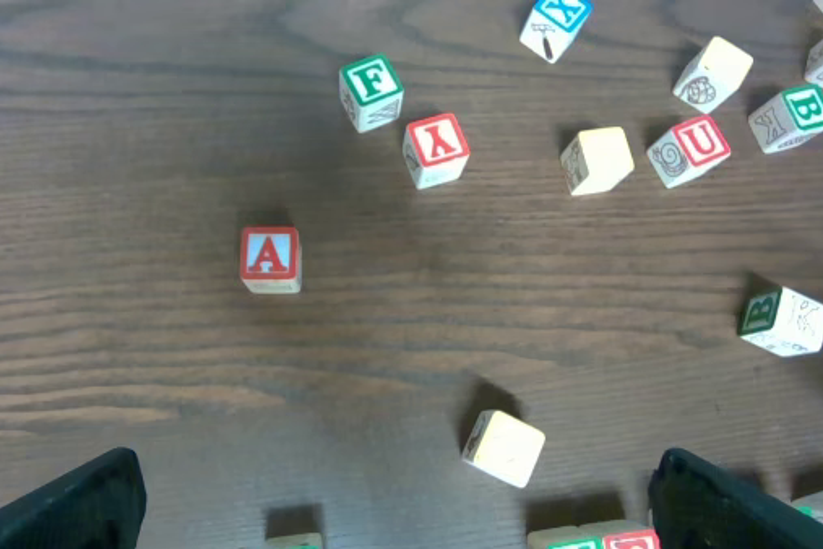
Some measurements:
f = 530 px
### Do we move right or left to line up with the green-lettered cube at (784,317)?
right

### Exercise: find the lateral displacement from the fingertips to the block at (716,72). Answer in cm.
right by 21.2 cm

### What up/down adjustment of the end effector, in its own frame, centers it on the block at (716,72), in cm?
up by 5.2 cm

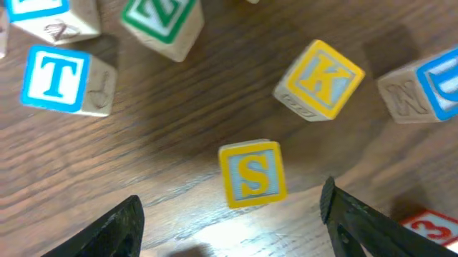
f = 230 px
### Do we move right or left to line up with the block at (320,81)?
right

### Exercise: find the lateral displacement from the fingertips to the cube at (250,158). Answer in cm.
right by 1.2 cm

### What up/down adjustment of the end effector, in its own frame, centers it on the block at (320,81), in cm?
up by 4.4 cm

